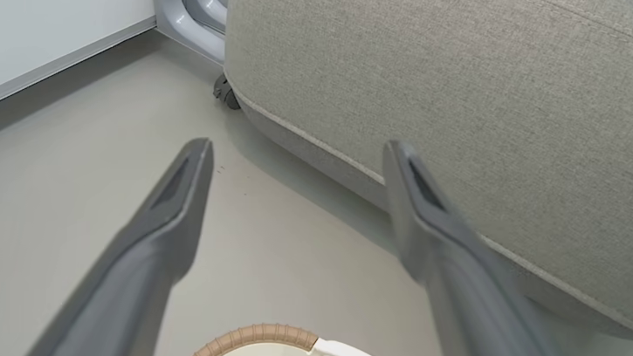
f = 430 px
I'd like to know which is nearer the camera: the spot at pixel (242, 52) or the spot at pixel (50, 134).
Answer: The spot at pixel (242, 52) is closer.
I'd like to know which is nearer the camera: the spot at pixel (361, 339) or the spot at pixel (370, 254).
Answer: The spot at pixel (361, 339) is closer.
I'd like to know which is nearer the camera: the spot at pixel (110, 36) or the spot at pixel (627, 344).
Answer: The spot at pixel (627, 344) is closer.
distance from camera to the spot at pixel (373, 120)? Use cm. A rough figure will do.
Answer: I'd say 41 centimetres.
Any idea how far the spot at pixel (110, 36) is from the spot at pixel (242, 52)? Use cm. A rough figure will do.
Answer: Roughly 27 centimetres.
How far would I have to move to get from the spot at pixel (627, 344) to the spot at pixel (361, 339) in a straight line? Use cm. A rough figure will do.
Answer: The distance is about 31 centimetres.
